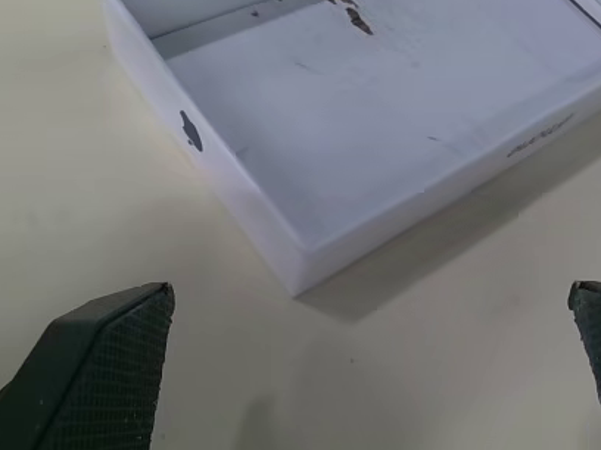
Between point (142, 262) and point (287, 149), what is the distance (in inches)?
2.24

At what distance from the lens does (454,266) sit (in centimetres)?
16.8

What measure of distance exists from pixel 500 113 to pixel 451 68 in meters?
0.03

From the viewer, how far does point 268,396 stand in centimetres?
13.7

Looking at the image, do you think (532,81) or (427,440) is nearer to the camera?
(427,440)

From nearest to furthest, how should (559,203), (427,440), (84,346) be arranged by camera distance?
(84,346)
(427,440)
(559,203)

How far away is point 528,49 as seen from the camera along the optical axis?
0.752 ft

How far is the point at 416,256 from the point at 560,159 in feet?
0.24

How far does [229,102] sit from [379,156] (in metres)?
0.05

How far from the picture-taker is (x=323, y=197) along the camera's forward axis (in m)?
0.17

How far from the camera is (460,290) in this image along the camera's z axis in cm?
16.3

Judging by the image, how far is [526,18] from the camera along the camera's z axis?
23.8 centimetres

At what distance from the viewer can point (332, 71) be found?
0.654 feet

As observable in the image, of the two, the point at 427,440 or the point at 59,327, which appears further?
the point at 427,440

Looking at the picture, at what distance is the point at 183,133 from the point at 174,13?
48 millimetres

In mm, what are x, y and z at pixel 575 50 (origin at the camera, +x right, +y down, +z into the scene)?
(111, -70, 234)

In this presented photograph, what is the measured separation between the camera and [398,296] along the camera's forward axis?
0.16m

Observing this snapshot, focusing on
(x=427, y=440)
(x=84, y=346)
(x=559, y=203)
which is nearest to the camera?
(x=84, y=346)

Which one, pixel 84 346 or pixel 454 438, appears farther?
pixel 454 438

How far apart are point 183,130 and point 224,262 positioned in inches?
1.51

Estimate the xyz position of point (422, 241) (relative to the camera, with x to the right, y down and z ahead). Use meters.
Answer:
(0.036, 0.005, 0.170)

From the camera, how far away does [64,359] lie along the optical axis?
0.226ft

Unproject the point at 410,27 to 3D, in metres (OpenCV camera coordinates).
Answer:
(0.041, -0.074, 0.220)
